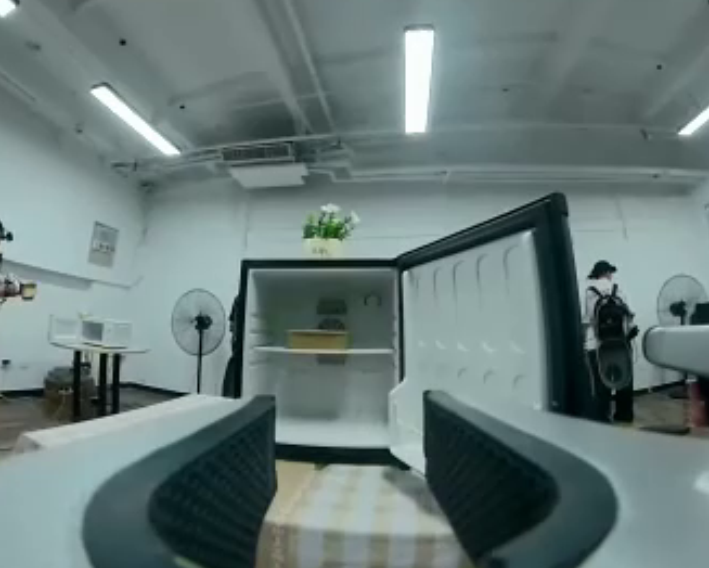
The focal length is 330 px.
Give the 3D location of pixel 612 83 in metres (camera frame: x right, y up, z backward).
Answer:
(3.038, 2.221, -2.801)

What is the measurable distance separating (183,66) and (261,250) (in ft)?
7.860

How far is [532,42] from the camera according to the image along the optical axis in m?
2.441

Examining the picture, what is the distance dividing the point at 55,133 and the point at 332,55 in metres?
3.275

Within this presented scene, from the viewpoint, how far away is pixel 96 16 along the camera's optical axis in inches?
68.81

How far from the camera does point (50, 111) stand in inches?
91.35

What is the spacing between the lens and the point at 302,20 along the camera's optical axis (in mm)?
2232

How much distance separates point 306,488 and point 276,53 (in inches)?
116.95

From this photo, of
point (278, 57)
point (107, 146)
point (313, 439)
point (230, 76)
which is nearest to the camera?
point (313, 439)

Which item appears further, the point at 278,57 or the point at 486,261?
the point at 278,57

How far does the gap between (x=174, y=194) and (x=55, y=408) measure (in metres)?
3.286

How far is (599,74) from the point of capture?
106.92 inches

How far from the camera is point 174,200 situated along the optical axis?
4.406m

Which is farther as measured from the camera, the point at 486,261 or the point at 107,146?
the point at 107,146

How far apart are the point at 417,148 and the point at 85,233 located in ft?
14.485

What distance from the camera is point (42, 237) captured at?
277.3 centimetres

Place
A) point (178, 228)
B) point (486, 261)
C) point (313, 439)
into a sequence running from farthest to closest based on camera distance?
point (178, 228) → point (313, 439) → point (486, 261)

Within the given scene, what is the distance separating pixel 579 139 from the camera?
12.072ft

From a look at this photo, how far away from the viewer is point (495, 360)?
461mm

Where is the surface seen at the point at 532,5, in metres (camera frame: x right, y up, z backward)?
(1.581, 2.349, -2.030)

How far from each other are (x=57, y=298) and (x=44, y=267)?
1.365 ft

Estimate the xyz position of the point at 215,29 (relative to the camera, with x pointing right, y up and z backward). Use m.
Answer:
(-1.202, 2.182, -2.181)

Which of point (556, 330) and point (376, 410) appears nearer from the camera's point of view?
point (556, 330)
